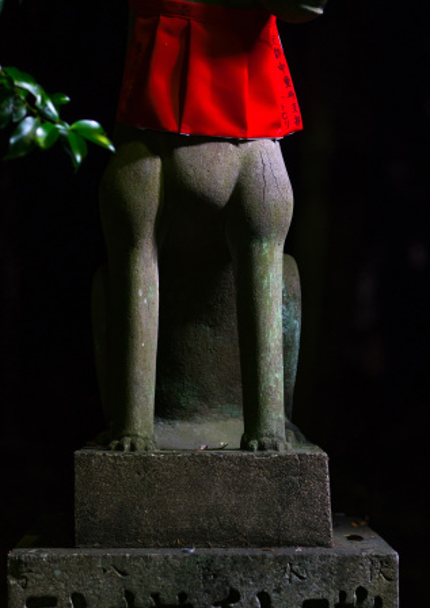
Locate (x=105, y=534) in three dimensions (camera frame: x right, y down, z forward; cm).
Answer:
(-26, 55, 303)

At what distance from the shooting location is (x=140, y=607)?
298 centimetres

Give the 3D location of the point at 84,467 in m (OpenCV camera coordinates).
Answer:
(-0.31, 0.39, 3.03)

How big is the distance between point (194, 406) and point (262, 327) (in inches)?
15.5

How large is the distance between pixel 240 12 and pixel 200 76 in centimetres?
20

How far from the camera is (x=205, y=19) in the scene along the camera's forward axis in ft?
10.2

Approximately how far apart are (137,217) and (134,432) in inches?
20.6

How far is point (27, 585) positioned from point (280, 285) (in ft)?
3.10

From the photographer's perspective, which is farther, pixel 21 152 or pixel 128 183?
pixel 128 183

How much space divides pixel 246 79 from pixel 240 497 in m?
1.03

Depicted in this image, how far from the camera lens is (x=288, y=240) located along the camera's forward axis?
177 inches

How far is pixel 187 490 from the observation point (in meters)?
3.04

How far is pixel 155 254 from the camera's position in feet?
10.4

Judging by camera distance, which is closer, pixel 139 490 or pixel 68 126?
pixel 68 126

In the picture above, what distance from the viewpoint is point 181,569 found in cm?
298

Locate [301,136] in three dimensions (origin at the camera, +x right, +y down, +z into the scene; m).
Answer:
(0.31, -0.59, 4.43)

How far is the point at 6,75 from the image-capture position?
238cm

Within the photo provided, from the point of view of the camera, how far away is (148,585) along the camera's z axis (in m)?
2.98

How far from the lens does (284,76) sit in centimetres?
330

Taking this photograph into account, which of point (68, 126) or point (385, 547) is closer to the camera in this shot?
point (68, 126)

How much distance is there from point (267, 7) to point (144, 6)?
0.31m
